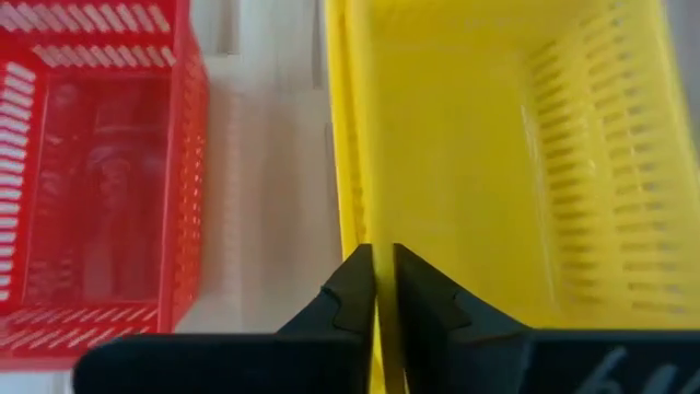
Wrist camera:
Find the depth of pixel [190, 117]. Give it in centimeters. Just the number.
15.8
Is the distance from the camera to pixel [343, 274] smaller than the distance from the camera to pixel [67, 124]?
Yes
Along the viewing direction, how far away is pixel [121, 314] (centimeters)? Just the number.
17.2
distance pixel [440, 367] and pixel [121, 314]
Give it in centimeters. Just the number.
17.1
Let me know the depth of pixel [440, 367]. Give it in centimeters. Just the number.
6.2
what depth is pixel [273, 58] at
Give it in centimeters. Just the number.
19.9
distance from camera to pixel [290, 240] (centimeters)? Just the number.
18.6
